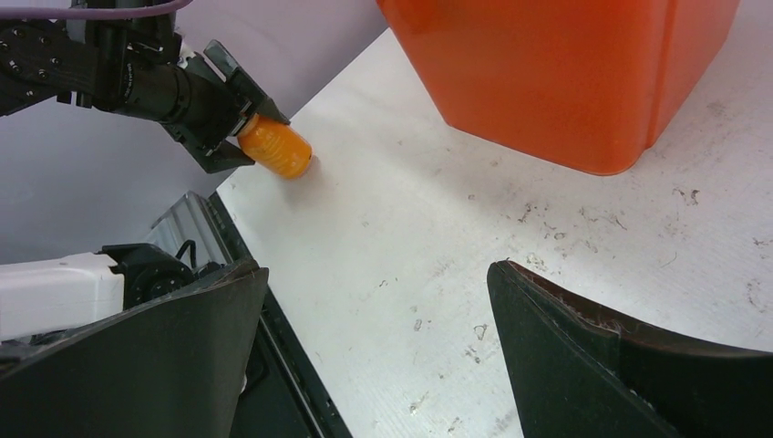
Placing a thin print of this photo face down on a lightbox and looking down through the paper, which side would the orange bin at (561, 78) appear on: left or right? left
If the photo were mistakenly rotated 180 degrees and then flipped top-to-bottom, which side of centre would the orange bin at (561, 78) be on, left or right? left
